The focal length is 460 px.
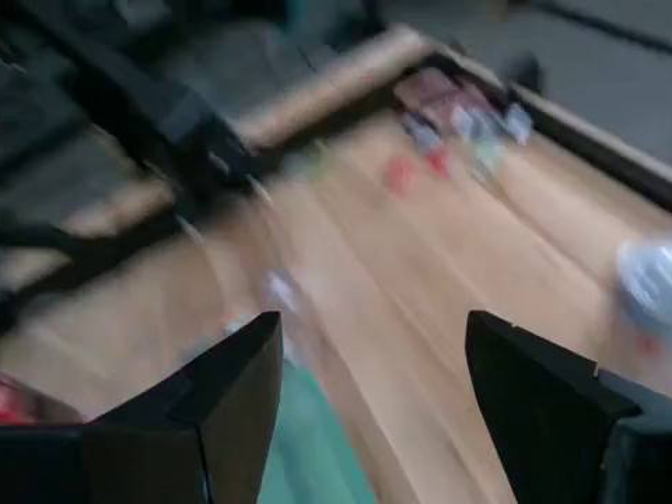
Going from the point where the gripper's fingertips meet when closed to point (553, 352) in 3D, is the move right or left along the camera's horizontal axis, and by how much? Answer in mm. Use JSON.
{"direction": "right", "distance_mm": 28}

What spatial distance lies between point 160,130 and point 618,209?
0.484 meters

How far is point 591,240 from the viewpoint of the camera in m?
0.417

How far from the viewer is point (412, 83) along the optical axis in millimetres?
647

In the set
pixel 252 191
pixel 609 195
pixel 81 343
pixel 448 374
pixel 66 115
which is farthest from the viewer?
pixel 66 115

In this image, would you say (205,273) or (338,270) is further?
(205,273)

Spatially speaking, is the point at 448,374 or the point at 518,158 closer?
the point at 448,374

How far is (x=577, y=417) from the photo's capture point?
0.065 meters

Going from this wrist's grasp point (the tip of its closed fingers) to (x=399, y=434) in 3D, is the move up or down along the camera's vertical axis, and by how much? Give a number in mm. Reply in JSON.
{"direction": "down", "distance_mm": 129}

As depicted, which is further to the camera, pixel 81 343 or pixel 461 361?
pixel 81 343

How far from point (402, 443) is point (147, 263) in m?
0.419

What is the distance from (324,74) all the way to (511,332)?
2.475 ft

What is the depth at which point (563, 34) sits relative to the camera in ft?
6.830

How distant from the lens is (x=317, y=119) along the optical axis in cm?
67.5

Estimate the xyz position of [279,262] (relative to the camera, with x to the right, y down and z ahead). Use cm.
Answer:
(-6.6, 1.2, 53.2)

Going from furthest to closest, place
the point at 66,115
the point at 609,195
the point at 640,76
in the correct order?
the point at 640,76
the point at 66,115
the point at 609,195

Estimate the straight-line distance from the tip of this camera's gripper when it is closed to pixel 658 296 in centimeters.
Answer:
21.3

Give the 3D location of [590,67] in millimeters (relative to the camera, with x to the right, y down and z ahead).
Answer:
(1063, -770, 1880)

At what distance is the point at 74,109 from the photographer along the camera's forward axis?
0.904 meters

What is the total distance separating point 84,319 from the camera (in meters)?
0.581

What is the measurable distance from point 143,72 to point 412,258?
36.7cm

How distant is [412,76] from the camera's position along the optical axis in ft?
2.174

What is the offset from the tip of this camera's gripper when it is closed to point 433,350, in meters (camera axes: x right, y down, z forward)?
(0.075, 0.069, 0.292)

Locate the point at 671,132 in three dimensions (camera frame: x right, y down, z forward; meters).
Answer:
(1.152, -0.411, 1.541)

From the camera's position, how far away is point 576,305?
0.384m

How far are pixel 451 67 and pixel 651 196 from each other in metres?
0.328

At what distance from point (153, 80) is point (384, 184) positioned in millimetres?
293
